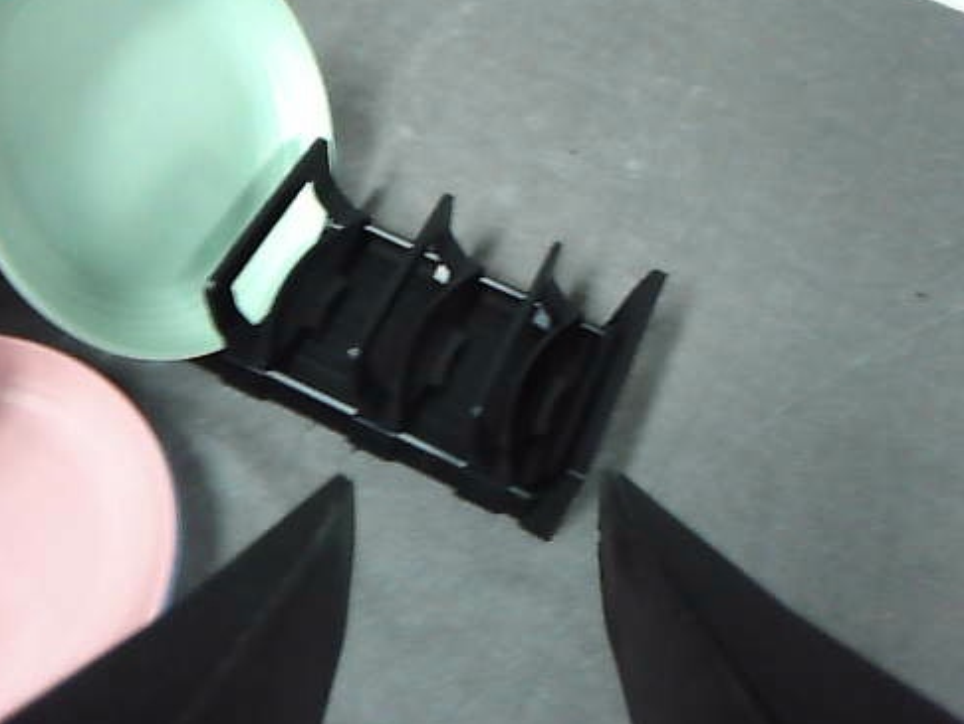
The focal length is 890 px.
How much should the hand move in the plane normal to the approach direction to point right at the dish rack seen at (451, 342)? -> 1.2 cm left / 12.2 cm down
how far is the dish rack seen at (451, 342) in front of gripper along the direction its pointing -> Approximately 31.8 cm
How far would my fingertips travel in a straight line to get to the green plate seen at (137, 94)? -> Approximately 35.1 cm
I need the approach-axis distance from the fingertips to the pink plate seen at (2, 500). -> Approximately 23.4 cm
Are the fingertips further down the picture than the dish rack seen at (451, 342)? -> Yes
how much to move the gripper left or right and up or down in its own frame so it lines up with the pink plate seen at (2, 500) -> 20.9 cm left / 16.0 cm down
